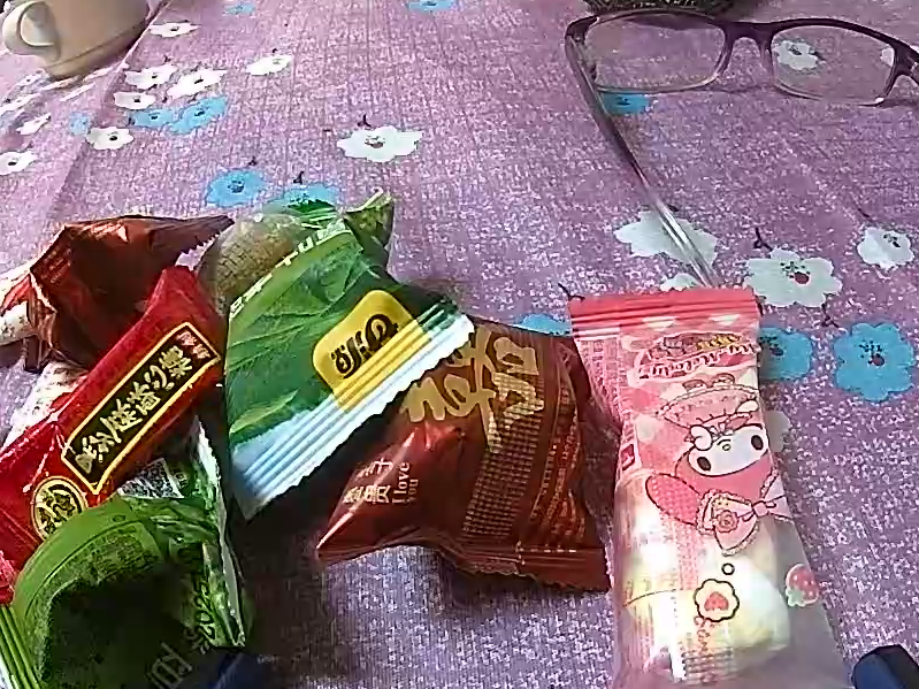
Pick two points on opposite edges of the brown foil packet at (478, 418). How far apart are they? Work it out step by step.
Actual span ≈ 4.2 cm
Edge pixels: (463, 568), (489, 322)
Apparent span = sqrt((489 - 463)^2 + (568 - 322)^2) = 247 px
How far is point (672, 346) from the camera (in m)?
0.138
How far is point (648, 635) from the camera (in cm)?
10.6
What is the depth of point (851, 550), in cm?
12.7
